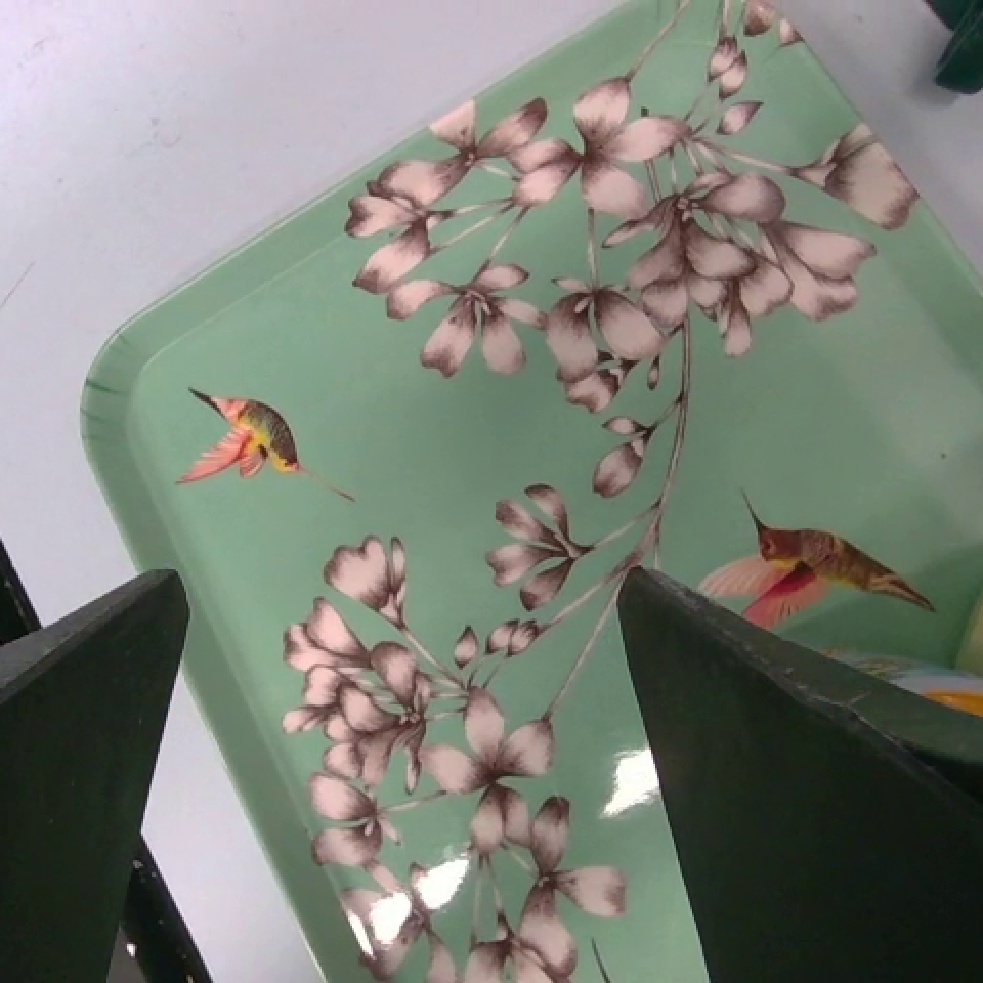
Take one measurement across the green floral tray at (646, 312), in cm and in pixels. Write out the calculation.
Real span: about 31.2 cm
Edge pixels: (233, 770), (977, 281)
Apparent span = sqrt((977 - 233)^2 + (770 - 281)^2) = 890 px
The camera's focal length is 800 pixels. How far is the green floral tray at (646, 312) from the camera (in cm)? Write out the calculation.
Distance = focal length * real span / apparent span = 800 * 31.2 / 890 = 28.0 cm
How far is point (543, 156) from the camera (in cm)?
30.8
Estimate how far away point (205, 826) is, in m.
0.315
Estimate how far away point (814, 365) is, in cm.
27.9
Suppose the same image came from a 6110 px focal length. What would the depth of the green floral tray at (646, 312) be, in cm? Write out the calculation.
Distance = focal length * real span / apparent span = 6110 * 31.2 / 890 = 214.2 cm
